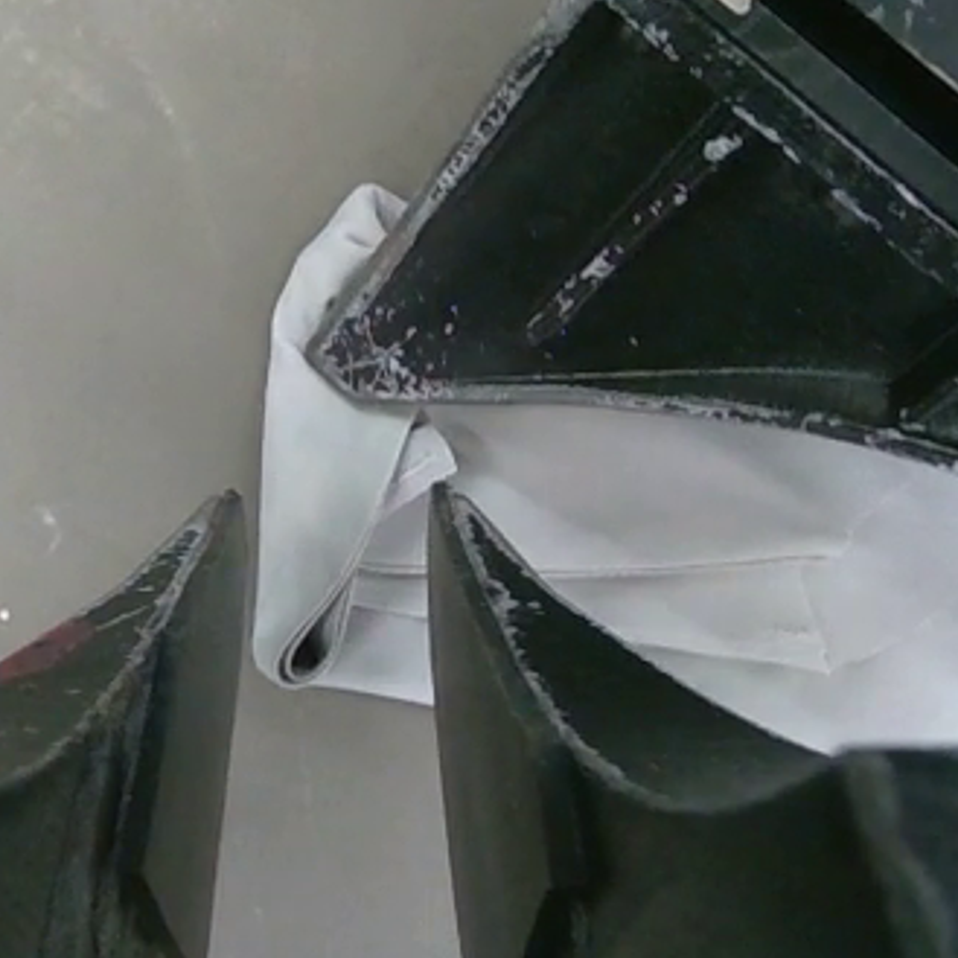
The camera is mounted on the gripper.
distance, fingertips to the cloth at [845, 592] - 126 mm
